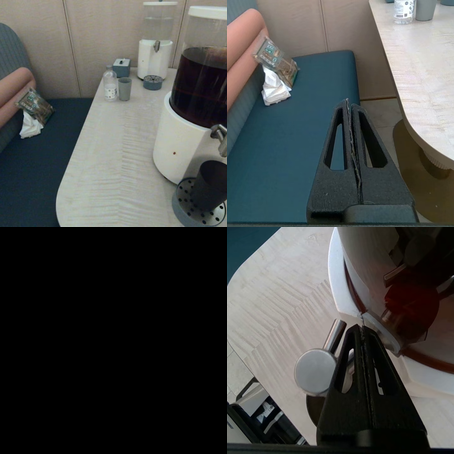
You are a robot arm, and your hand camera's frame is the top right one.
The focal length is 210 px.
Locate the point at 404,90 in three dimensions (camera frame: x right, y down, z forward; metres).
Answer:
(0.139, -0.050, 0.446)

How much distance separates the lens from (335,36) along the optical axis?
55.82 inches

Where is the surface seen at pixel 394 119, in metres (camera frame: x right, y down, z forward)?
(0.405, 0.043, 1.535)

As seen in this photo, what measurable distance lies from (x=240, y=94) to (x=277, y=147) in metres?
0.342

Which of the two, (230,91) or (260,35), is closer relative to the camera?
(230,91)

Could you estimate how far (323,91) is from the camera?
104.6cm

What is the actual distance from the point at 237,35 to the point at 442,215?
1.239 meters

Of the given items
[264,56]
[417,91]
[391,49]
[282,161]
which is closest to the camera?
[417,91]

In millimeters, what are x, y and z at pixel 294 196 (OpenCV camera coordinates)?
(-140, 255, 615)

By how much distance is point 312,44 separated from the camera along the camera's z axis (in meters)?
1.453

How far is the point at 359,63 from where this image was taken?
5.084ft

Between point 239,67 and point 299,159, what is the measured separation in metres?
0.479

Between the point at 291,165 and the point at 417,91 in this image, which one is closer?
the point at 417,91

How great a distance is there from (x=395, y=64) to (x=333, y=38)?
99.1 centimetres

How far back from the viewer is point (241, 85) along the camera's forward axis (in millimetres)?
855

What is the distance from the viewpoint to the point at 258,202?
2.000 feet

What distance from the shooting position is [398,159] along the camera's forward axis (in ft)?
3.953

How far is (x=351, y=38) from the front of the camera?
4.676 feet

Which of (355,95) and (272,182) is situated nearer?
(272,182)

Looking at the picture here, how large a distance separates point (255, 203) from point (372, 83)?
1.286 meters

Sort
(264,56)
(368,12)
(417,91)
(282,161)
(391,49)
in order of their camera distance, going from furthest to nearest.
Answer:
(368,12)
(264,56)
(282,161)
(391,49)
(417,91)

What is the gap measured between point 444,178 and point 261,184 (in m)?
0.923

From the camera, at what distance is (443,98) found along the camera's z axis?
1.358 ft
